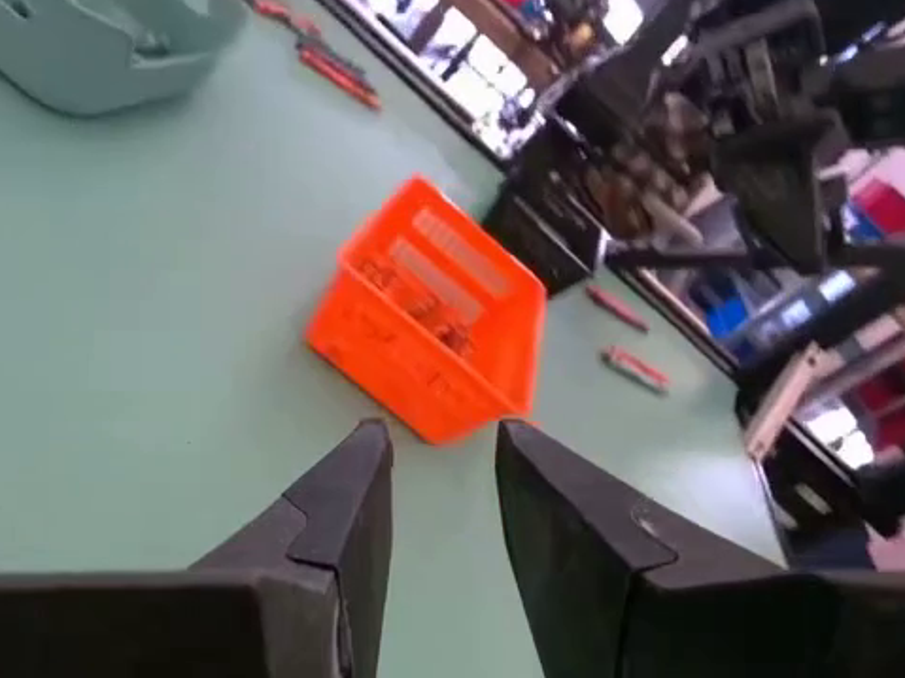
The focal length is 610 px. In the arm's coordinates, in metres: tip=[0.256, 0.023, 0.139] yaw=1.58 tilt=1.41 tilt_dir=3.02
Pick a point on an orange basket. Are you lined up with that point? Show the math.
Orange basket: at (450, 384)
Going straight down, the gripper lands: below the picture
Error right in the picture ≈ 0.085 m
Error up in the picture ≈ 0.172 m
Picture right, in the arm's axes = (cos(yaw), sin(yaw)) = (cos(1.58), sin(1.58)) = (-0.009, 1.000)
Picture up, in the arm's axes = (-sin(yaw), cos(yaw)) = (-1.000, -0.009)
Move = error right × picture right + error up × picture up = 0.085 × (-0.009, 1.000) + 0.172 × (-1.000, -0.009) = (-0.173, 0.083) m
New position = tip + move = (0.256, 0.023) + (-0.173, 0.083) = (0.083, 0.106) m
Length of the move = √((-0.173)² + 0.083²) = 0.192 m
Lined up (within 0.02 m)? 0.192 ≥ 0.02, so no
